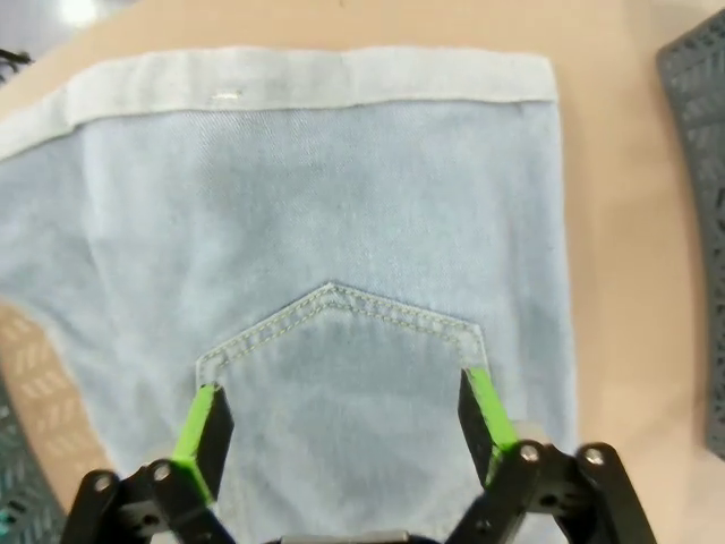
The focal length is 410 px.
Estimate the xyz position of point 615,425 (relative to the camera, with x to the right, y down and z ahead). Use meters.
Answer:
(0.144, 0.082, 0.195)

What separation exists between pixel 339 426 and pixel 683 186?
22.9 centimetres

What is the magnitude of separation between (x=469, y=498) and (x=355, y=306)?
10.0 cm

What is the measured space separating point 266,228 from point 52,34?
18.4 centimetres

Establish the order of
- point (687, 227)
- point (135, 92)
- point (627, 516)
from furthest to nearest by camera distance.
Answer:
1. point (687, 227)
2. point (135, 92)
3. point (627, 516)

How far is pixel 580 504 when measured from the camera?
0.082m

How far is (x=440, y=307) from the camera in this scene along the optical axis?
0.529 feet

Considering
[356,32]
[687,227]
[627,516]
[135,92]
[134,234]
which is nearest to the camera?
[627,516]

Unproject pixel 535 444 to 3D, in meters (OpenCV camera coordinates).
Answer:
(0.044, 0.041, 0.093)

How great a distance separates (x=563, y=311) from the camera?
153 mm

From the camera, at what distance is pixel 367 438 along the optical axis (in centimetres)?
16.2

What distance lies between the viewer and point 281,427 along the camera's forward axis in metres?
0.161

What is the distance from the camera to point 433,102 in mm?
149

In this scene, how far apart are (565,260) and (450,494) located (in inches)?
4.38

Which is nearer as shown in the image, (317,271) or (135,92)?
(135,92)

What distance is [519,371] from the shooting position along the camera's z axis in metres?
0.161

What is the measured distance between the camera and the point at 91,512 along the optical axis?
0.238 ft

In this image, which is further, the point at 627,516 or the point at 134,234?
the point at 134,234

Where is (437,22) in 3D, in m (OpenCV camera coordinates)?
(0.036, -0.124, 0.168)

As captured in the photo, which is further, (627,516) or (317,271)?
(317,271)

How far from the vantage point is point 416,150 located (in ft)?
0.506

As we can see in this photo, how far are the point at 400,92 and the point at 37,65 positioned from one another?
8.00 inches

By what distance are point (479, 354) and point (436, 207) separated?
61 millimetres
